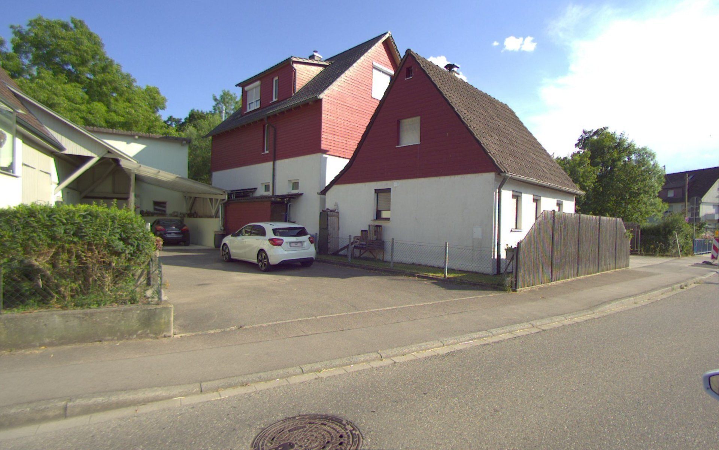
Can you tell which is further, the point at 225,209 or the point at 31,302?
the point at 225,209

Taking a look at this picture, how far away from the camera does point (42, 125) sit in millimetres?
15544

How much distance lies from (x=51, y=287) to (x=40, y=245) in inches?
24.9

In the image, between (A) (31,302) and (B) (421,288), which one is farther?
(B) (421,288)

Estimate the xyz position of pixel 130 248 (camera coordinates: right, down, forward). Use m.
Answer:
(-3.05, 0.26, 4.86)

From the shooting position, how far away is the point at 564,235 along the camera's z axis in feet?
34.2

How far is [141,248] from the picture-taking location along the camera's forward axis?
511 centimetres

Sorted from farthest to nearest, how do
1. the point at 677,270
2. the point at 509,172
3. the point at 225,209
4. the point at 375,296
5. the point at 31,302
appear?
the point at 225,209
the point at 677,270
the point at 509,172
the point at 375,296
the point at 31,302

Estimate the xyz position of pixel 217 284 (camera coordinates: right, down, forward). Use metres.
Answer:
(-3.92, 1.48, 9.97)

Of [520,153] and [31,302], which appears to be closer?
[31,302]

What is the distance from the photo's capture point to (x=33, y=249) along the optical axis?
4257 mm

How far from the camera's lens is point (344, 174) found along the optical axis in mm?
14339

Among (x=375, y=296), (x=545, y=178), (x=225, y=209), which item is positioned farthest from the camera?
(x=225, y=209)

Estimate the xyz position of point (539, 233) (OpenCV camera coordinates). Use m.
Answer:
(4.43, 0.13, 9.22)

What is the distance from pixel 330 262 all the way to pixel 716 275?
47.2ft

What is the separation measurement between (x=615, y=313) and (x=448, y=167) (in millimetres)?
5654

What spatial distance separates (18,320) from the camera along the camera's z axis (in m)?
4.69

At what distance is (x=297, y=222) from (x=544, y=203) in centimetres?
1017

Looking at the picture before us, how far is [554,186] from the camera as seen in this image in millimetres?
13154

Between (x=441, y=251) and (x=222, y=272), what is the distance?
7144mm

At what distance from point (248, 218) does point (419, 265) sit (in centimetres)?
898

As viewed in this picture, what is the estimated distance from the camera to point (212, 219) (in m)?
19.2

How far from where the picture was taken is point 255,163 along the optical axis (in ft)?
63.0
